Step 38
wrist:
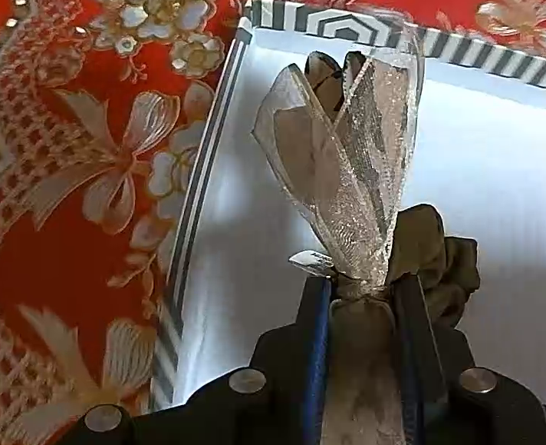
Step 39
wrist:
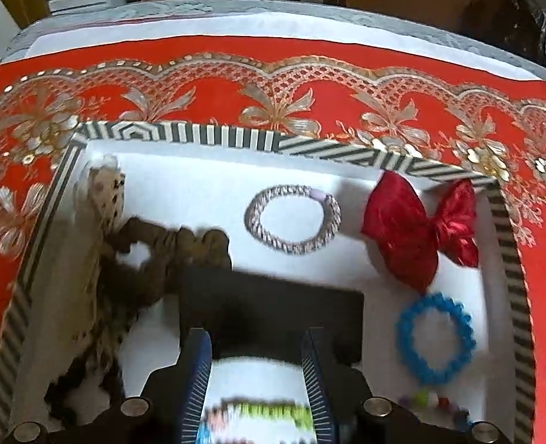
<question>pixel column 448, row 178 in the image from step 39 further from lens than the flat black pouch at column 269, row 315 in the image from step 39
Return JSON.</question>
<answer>{"value": true}</answer>
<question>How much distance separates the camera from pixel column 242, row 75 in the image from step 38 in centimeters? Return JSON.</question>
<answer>{"value_cm": 20.4}</answer>
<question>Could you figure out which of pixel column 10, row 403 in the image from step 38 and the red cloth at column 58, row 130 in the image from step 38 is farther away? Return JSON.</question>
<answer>{"value": "red cloth at column 58, row 130 in the image from step 38"}</answer>
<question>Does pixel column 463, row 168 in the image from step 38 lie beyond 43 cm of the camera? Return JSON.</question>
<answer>{"value": false}</answer>
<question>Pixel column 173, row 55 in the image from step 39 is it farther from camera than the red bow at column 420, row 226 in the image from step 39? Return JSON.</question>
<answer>{"value": true}</answer>
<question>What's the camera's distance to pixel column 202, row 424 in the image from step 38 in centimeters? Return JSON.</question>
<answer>{"value_cm": 7.5}</answer>
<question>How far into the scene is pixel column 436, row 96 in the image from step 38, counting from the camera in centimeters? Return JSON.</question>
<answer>{"value_cm": 20.6}</answer>
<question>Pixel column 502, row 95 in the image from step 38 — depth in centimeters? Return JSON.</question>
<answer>{"value_cm": 20.3}</answer>
